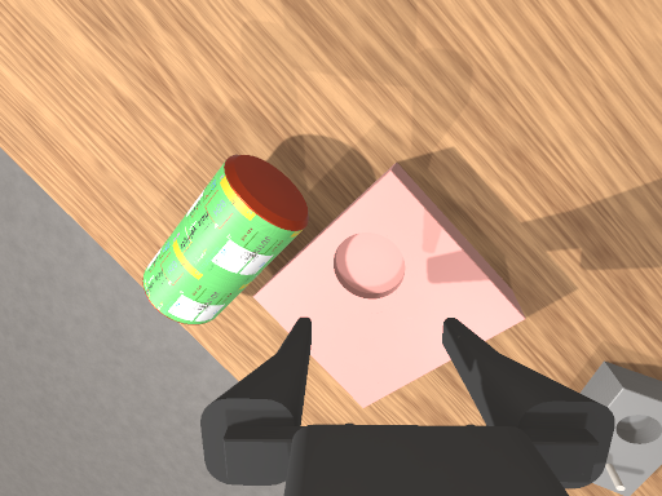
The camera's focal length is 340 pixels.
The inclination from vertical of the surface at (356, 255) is 90 deg.
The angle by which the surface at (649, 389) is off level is 90 deg.
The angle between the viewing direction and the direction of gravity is 26 deg.
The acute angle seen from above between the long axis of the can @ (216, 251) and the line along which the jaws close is 46 deg.
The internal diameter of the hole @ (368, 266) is 5 cm.
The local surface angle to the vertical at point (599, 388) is 0 deg.
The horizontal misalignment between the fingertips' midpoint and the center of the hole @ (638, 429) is 19 cm.
